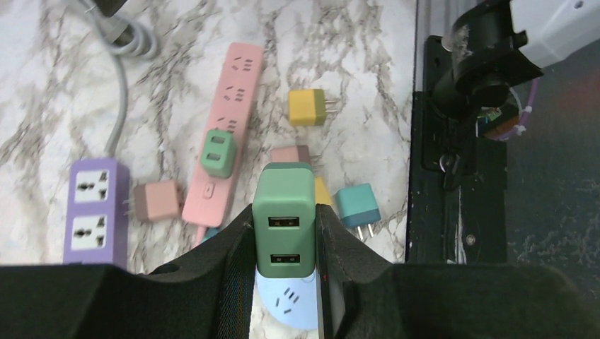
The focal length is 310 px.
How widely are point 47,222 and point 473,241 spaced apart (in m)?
0.500

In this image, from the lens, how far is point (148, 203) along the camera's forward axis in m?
0.330

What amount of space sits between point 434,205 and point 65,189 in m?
0.443

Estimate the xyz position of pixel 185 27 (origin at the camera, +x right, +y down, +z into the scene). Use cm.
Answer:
(-16.0, -20.0, 41.6)

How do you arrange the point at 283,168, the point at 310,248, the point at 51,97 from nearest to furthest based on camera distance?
the point at 310,248 → the point at 283,168 → the point at 51,97

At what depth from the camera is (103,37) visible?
1.233ft

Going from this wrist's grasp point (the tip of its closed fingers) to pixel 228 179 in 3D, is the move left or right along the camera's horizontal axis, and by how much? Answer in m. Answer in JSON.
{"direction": "left", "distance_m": 0.075}

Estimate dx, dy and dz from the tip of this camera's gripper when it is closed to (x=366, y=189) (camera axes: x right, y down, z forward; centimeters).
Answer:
(8.0, 0.0, 20.5)

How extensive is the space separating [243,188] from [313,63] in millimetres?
195

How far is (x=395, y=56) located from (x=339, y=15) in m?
0.102

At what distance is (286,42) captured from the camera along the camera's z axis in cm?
42.2

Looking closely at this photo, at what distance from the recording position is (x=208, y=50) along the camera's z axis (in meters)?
0.411

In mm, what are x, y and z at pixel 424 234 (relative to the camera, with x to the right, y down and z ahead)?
(148, 74, 372)

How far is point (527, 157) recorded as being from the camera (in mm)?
405

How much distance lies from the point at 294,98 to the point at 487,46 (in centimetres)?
20.5

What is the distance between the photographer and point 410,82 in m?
0.422

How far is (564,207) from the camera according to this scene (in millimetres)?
392

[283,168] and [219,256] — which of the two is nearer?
[219,256]

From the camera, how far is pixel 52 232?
0.341 meters

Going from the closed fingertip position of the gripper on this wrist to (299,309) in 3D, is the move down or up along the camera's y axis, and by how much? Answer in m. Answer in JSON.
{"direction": "down", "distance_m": 0.122}

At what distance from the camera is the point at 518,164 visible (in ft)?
1.318

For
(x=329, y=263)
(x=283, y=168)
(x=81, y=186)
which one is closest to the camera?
(x=329, y=263)

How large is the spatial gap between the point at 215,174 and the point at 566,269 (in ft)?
1.424

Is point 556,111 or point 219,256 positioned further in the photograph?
point 556,111

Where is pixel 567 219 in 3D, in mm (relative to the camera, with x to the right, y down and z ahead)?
(340, 59, 389)

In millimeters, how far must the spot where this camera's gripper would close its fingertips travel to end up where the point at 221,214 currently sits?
203

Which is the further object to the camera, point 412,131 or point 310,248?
point 412,131
